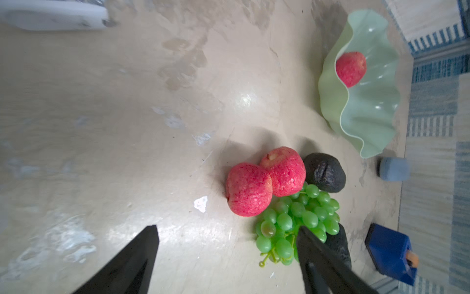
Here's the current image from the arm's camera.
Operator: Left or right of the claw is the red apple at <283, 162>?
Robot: Right
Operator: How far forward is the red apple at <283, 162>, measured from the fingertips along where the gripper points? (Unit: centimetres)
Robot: 10 cm
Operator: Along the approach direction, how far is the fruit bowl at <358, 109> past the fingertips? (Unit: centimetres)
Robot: 28 cm
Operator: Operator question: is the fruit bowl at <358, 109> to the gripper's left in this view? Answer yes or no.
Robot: No
